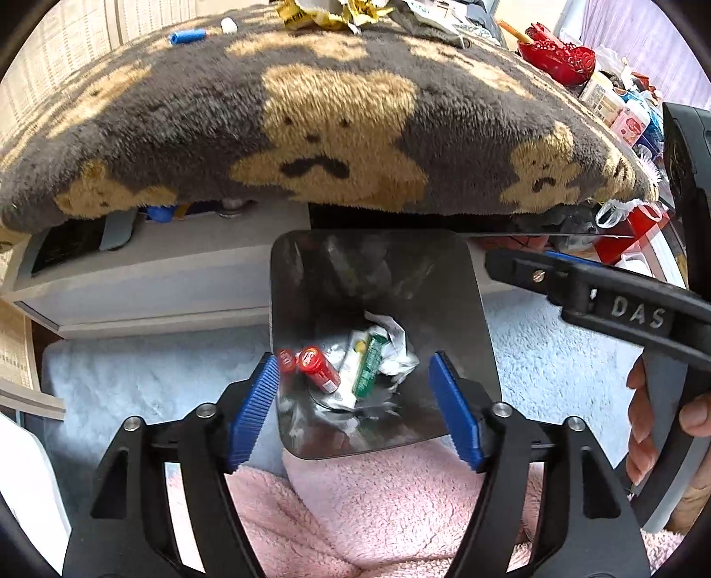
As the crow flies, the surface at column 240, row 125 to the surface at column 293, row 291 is 5.5 inches.
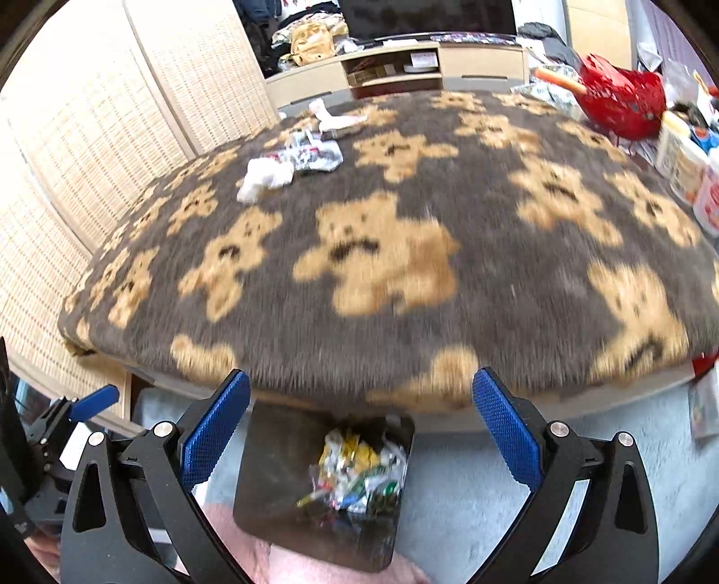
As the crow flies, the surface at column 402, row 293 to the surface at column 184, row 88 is 37.9 inches.
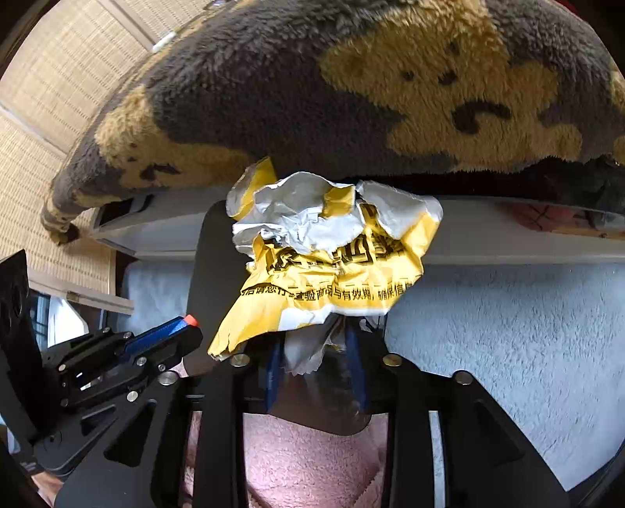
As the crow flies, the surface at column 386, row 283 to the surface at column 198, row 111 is 4.3 inches.
